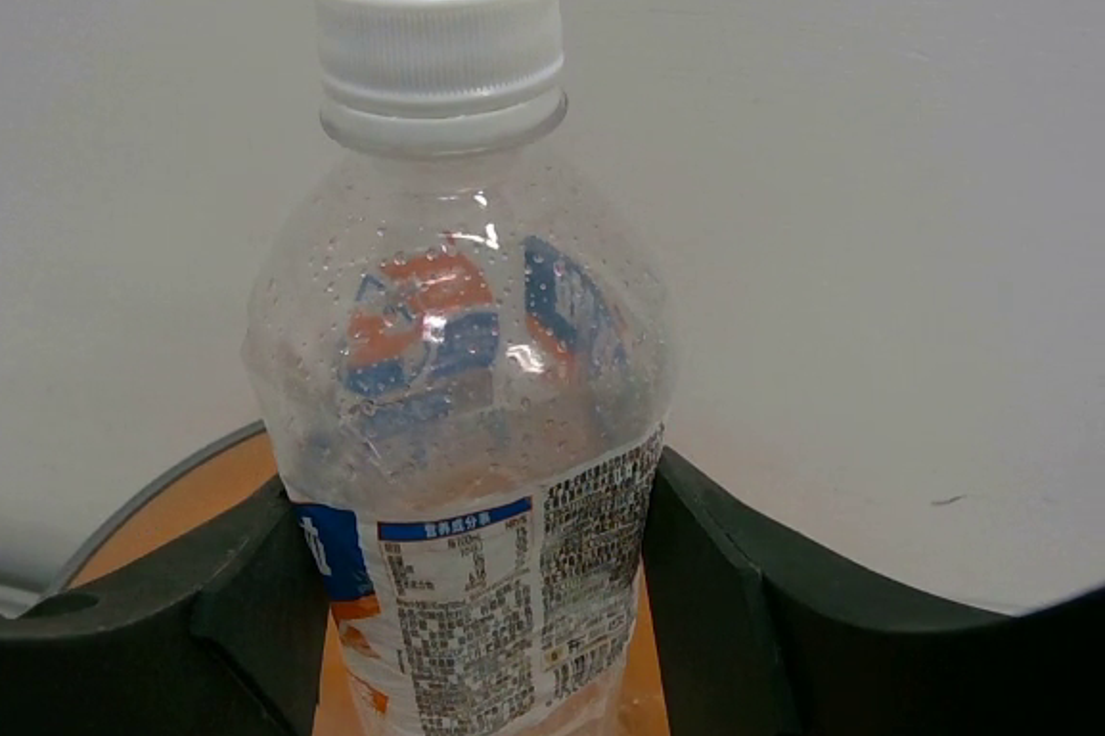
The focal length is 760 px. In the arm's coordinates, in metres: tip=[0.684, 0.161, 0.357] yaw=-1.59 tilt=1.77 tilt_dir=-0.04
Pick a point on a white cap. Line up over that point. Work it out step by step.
White cap: at (439, 35)
Going straight down, the gripper lands at: (492, 461)
Error right in the image: about 0.001 m
Error up in the image: about -0.013 m, after correcting for the viewing angle (in raw pixels, the point is above the landing spot)
Image right, in the arm's axes = (cos(yaw), sin(yaw)) = (cos(-1.59), sin(-1.59)) = (-0.019, -1.000)
Image up, in the arm's axes = (-sin(yaw), cos(yaw)) = (1.000, -0.019)
Move = error right * image right + error up * image up = 0.001 * (-0.019, -1.000) + (-0.013) * (1.000, -0.019) = (-0.013, -0.001) m
Goal = tip + move = (0.684, 0.161) + (-0.013, -0.001) = (0.671, 0.160) m
Length of the move = sqrt((-0.013)^2 + (-0.001)^2) = 0.013 m
Lined up to begin with (within 0.02 m)? 0.013 < 0.02, so yes
